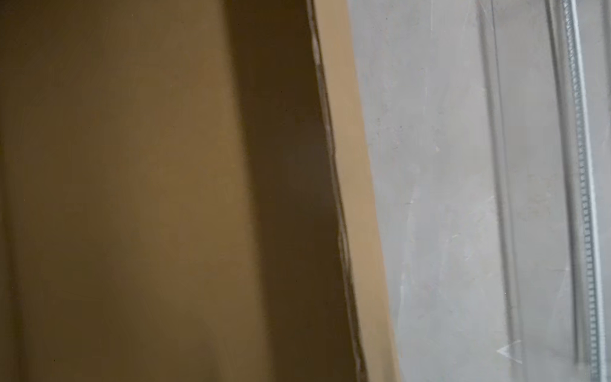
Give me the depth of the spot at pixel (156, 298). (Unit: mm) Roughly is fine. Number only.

168

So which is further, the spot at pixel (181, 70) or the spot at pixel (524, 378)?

spot at pixel (524, 378)

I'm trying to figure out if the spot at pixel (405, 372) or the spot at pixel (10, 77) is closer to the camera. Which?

spot at pixel (10, 77)

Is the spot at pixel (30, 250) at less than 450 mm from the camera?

yep

